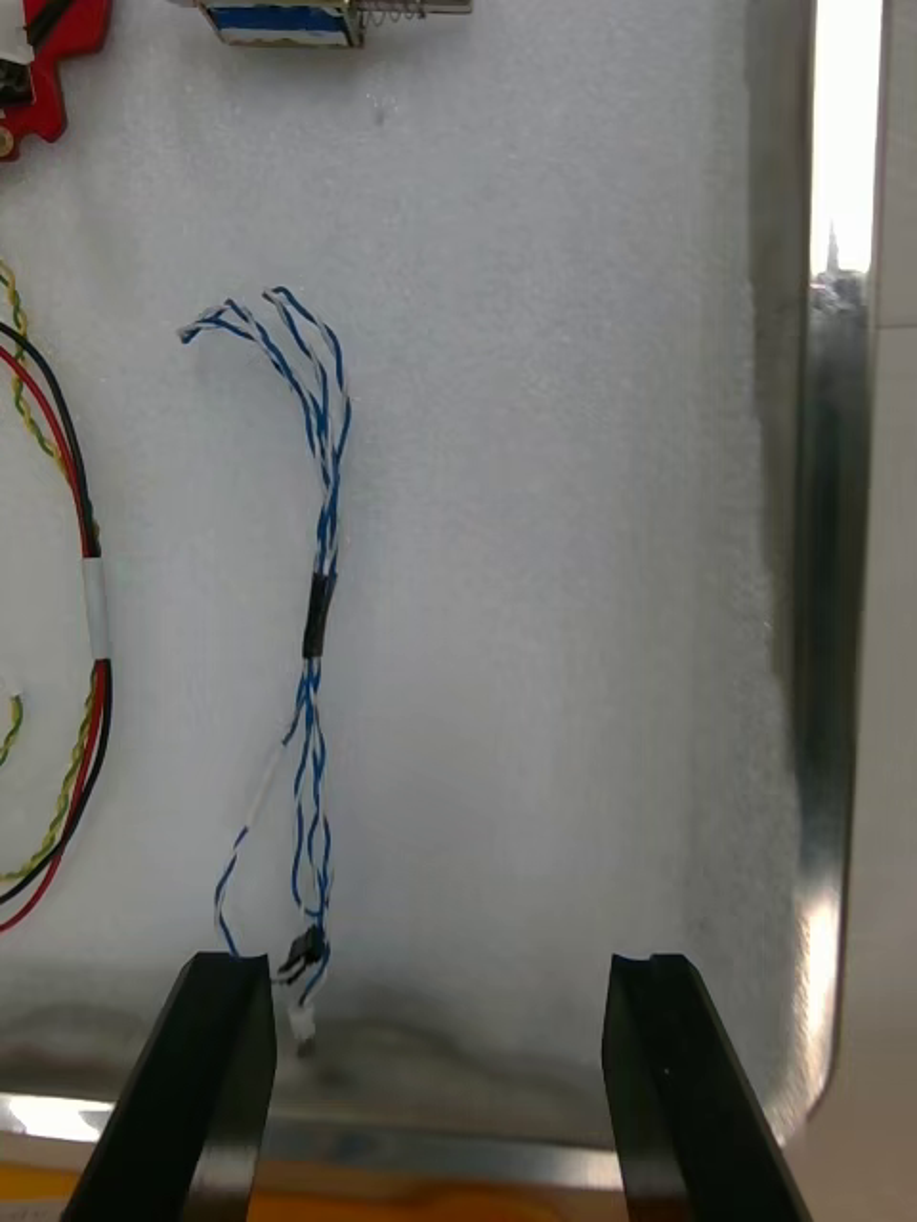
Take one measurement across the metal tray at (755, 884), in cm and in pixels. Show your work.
True size ≈ 24.2 cm
Edge pixels: (441, 33), (441, 1175)
Apparent size = 1175 − 33 = 1142 px
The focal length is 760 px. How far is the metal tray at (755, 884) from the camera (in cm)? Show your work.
Distance from the camera = focal length × true size ÷ apparent size = 760 × 24.2 ÷ 1142 = 16.1 cm
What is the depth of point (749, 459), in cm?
15.4
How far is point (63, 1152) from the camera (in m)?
0.219
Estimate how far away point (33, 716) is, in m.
0.189
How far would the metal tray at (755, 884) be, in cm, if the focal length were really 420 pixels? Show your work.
Distance from the camera = focal length × true size ÷ apparent size = 420 × 24.2 ÷ 1142 = 8.9 cm
